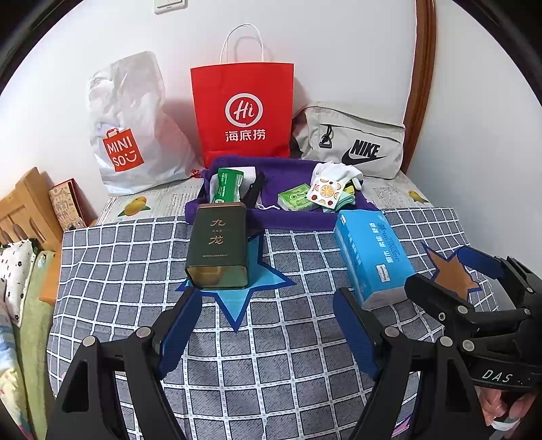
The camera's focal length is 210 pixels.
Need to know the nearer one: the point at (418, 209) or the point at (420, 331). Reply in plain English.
The point at (420, 331), it seems.
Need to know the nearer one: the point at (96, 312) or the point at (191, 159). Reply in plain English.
The point at (96, 312), it seems.
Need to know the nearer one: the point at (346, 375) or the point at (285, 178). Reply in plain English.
The point at (346, 375), it seems.
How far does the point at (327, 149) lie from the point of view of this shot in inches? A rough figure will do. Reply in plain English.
19in from the camera.
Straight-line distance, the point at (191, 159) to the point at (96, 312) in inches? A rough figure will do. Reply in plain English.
Approximately 16in.
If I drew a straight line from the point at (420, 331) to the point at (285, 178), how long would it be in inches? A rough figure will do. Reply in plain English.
17in
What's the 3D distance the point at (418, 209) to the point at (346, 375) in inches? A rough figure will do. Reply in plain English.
Close to 16in.
